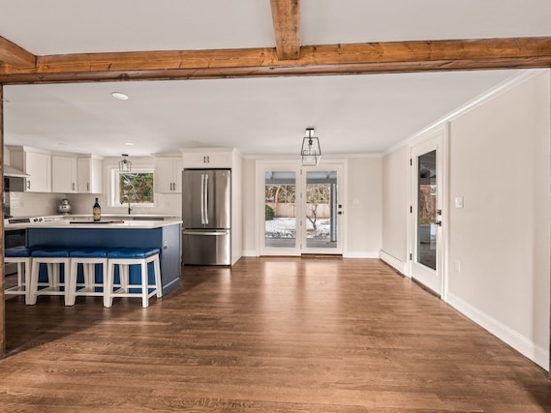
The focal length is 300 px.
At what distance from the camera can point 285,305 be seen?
347 cm

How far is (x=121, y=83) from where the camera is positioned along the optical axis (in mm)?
2682

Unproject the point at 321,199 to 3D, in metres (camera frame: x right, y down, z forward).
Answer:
(1.00, -0.14, 6.50)

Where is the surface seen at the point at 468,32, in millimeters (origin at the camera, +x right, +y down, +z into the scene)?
(1203, -1088, 1884)

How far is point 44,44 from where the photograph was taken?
209 cm

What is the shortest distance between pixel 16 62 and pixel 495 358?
4126 millimetres

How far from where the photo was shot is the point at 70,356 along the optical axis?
92.4 inches

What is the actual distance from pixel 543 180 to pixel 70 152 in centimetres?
747

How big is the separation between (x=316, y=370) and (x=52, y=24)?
9.16 feet

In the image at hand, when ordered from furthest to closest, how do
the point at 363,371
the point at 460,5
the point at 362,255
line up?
the point at 362,255 → the point at 363,371 → the point at 460,5

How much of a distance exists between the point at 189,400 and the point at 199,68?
215 centimetres

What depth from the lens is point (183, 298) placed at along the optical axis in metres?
3.76

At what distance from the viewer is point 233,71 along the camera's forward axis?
6.96 feet

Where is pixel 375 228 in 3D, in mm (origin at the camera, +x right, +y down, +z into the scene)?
(2104, 470, 6382)

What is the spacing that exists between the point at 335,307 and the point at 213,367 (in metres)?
1.65

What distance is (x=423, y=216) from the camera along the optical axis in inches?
170

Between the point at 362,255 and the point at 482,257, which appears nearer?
the point at 482,257

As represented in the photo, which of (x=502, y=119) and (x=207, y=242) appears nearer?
(x=502, y=119)

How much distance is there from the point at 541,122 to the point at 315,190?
4474 mm

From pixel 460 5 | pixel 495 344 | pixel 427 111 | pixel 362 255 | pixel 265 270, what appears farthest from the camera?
pixel 362 255

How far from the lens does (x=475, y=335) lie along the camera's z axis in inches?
106

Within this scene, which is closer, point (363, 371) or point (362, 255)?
point (363, 371)

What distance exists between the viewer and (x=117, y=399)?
184cm
